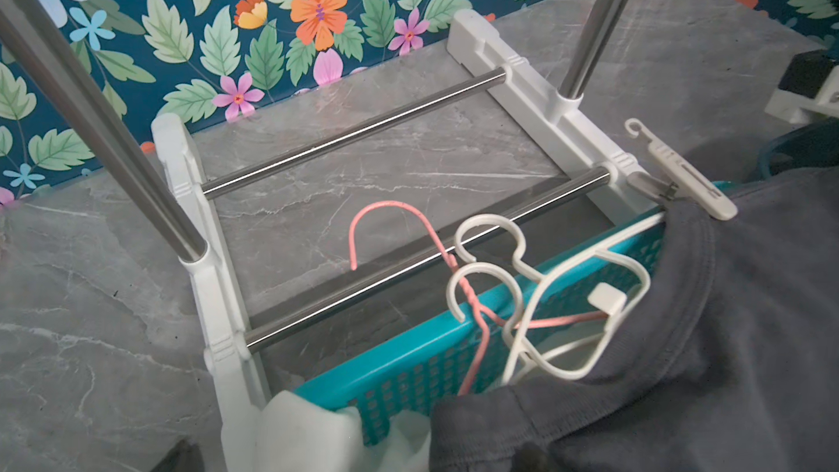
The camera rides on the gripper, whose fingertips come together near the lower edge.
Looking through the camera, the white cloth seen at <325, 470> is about 186 mm away.
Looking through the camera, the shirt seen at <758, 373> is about 163 mm away.
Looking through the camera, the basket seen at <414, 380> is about 236 mm away.
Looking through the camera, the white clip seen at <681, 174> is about 234 mm away.
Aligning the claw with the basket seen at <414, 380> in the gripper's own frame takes 32 mm to the right and 89 mm down.
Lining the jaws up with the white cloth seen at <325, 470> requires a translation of 18 mm to the left and 87 mm down.
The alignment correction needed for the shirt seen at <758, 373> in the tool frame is 167 mm to the right and 32 mm down.
